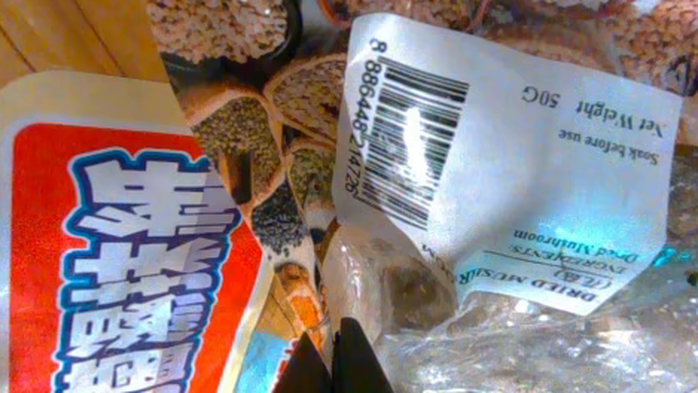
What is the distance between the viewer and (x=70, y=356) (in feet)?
0.288

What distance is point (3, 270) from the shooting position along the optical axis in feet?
0.239

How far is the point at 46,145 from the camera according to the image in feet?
0.217

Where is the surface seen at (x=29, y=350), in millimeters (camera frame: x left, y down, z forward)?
(55, 27, 83)

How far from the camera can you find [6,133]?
63 millimetres

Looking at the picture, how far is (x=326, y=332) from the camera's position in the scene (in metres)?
0.087

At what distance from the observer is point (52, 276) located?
0.077 metres

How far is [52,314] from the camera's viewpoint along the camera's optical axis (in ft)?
0.265

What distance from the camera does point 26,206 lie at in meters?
0.069

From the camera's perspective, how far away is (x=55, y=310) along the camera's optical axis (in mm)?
81
